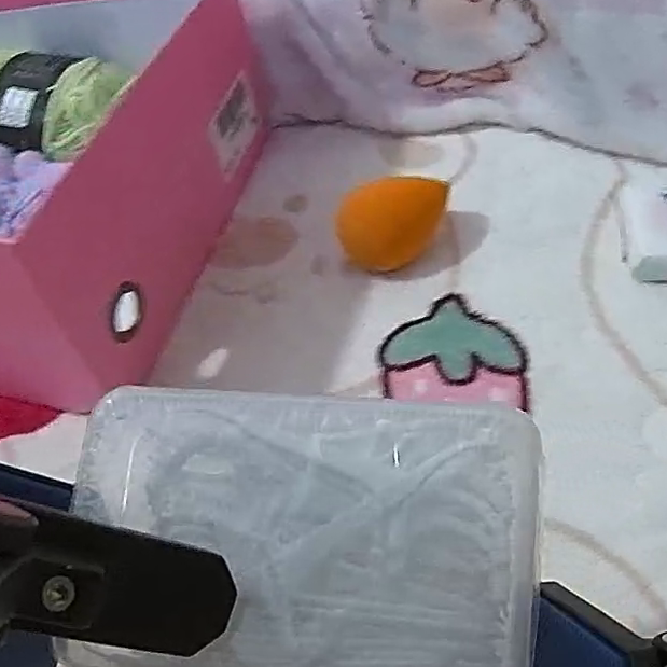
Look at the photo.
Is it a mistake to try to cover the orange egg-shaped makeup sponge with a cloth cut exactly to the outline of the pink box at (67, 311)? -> no
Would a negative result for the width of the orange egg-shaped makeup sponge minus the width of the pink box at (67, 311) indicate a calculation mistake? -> no
